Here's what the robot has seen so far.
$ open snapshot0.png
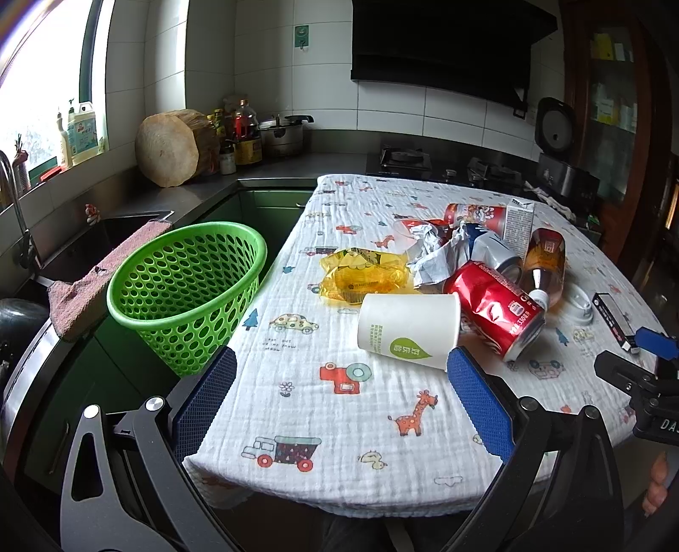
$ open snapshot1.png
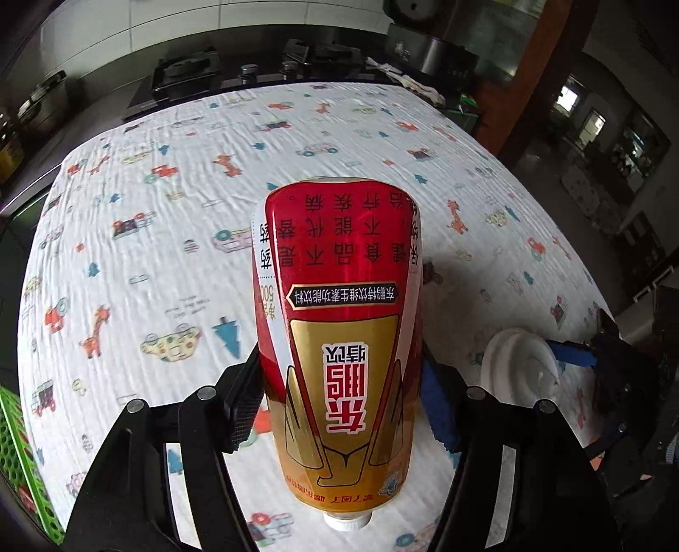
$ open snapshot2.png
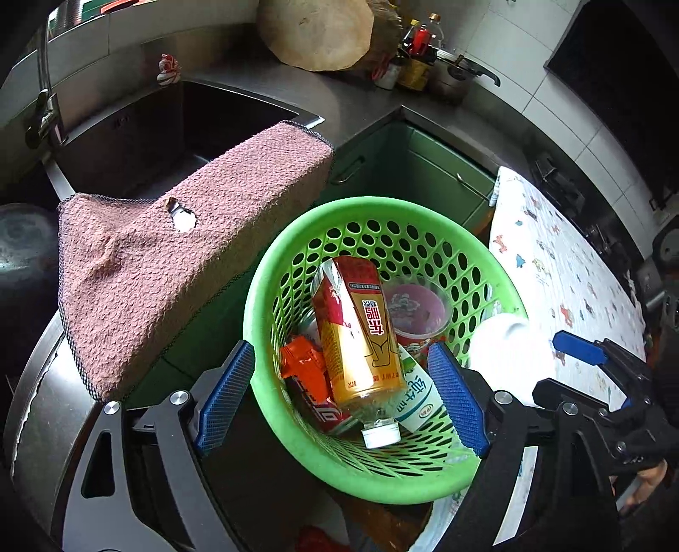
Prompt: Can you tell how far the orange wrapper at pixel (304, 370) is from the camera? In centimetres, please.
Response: 21.9cm.

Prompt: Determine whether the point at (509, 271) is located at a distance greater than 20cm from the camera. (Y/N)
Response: Y.

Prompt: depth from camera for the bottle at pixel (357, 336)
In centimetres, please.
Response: 21.2cm.

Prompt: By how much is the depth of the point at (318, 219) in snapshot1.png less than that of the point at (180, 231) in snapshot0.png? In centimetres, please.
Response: 34.1cm.

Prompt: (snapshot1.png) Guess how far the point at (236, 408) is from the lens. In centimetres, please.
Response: 7.1cm.

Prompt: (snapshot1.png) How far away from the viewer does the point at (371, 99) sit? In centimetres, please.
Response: 43.3cm.

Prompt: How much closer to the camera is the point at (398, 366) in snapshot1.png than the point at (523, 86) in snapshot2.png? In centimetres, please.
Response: 56.0cm.

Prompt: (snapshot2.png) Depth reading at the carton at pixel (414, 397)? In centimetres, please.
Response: 26.7cm.

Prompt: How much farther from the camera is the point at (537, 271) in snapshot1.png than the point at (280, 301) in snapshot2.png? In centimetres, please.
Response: 5.2cm.

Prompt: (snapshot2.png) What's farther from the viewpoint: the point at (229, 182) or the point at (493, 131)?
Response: The point at (493, 131).

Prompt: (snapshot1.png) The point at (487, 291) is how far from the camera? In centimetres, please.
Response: 23.0cm.

